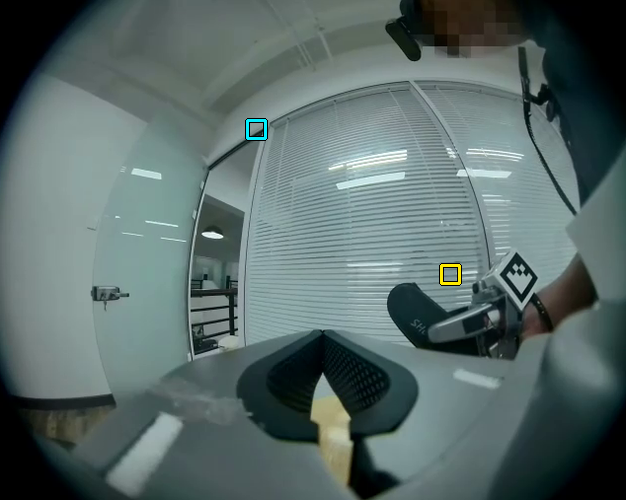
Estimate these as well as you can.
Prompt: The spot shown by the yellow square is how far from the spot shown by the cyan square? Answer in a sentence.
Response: As the crow flies, the spot shown by the cyan square to the spot shown by the yellow square is 61.7 inches.

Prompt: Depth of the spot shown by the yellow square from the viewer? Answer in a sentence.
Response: The z-distance from the camera to the spot shown by the yellow square is 16.1 inches.

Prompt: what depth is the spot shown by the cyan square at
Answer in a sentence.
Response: The spot shown by the cyan square lies at roughly 39.4 inches from the camera.

